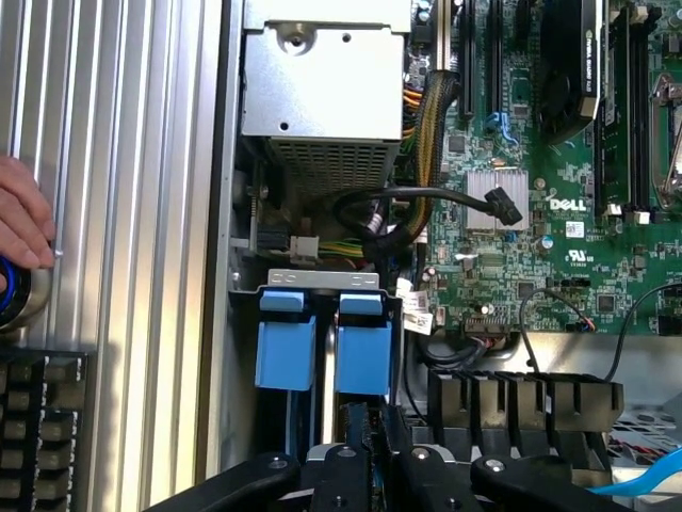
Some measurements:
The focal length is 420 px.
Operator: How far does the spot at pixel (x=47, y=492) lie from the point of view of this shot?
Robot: 0.283 m
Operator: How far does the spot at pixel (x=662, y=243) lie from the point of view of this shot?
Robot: 0.306 m
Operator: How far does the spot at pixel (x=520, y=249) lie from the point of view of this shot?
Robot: 0.306 m
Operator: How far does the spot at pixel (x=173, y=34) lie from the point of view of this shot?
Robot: 0.346 m
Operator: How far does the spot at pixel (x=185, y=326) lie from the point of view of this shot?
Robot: 0.329 m
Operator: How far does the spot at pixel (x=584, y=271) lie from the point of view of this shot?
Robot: 0.305 m
